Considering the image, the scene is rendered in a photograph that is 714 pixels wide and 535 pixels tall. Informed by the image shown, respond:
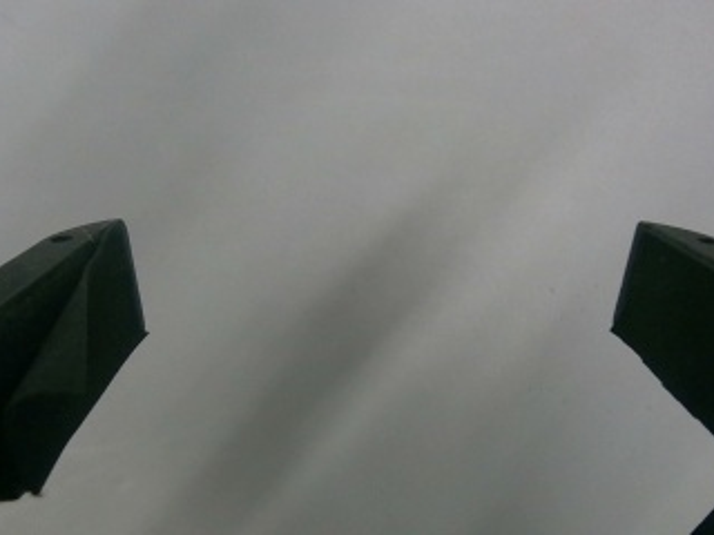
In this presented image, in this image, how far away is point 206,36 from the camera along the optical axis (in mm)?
143

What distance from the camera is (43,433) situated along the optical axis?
0.06 meters

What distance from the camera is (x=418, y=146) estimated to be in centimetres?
15.1

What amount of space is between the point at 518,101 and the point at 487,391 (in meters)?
0.09

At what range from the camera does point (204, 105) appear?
0.14 meters

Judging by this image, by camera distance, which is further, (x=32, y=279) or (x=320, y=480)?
(x=320, y=480)

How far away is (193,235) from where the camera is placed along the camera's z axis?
0.15m

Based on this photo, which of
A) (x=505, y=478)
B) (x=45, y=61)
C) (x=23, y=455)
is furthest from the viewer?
(x=505, y=478)

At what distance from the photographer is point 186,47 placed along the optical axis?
0.468ft

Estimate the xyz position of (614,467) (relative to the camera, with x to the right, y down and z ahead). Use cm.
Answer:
(9.0, 7.0, 16.8)

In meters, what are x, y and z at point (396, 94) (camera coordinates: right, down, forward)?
(0.012, -0.053, 0.148)

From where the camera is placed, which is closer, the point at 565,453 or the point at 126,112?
the point at 126,112

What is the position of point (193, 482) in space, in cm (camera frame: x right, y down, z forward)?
(-5.4, 7.1, 15.8)

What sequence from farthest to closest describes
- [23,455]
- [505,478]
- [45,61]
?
[505,478]
[45,61]
[23,455]

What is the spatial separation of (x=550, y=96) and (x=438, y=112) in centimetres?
3.6

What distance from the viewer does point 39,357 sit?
63mm

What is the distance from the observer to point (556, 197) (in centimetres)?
15.6

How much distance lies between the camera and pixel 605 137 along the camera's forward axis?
0.15 meters

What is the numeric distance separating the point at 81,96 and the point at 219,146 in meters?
0.04

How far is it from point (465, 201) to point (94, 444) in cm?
14.2

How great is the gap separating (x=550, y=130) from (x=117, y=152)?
0.13m

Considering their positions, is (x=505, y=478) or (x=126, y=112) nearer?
(x=126, y=112)

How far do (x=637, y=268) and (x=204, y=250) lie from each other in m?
0.12
